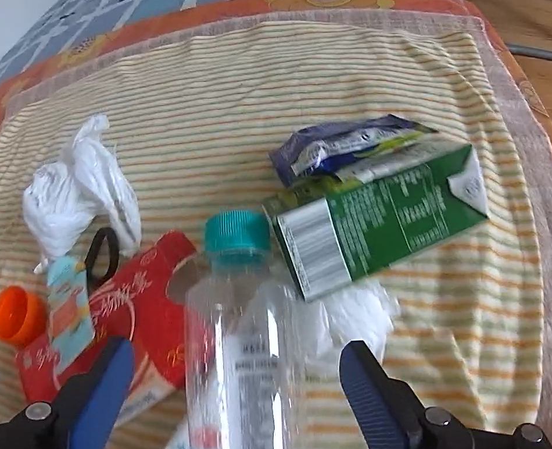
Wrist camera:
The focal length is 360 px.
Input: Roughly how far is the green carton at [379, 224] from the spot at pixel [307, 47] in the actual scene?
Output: 9.3 inches
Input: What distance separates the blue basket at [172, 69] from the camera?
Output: no blue basket in view
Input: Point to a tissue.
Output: [355, 313]
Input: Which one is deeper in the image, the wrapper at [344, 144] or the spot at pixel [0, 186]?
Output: the spot at pixel [0, 186]
